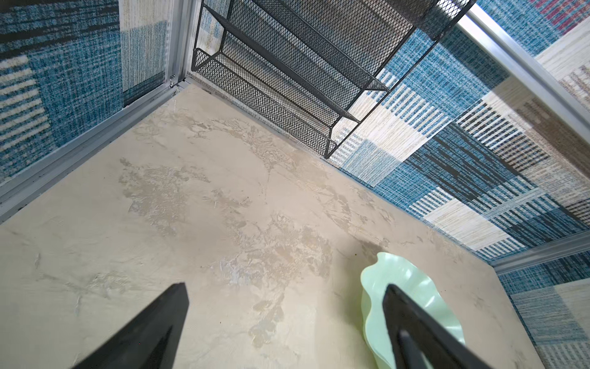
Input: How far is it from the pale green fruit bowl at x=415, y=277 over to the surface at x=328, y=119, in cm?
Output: Looks like 37.6 centimetres.
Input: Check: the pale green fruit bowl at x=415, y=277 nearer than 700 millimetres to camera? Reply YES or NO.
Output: YES
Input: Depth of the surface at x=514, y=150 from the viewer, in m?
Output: I'd estimate 0.511 metres.
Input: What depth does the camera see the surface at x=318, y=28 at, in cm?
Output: It's 41.8 centimetres away.
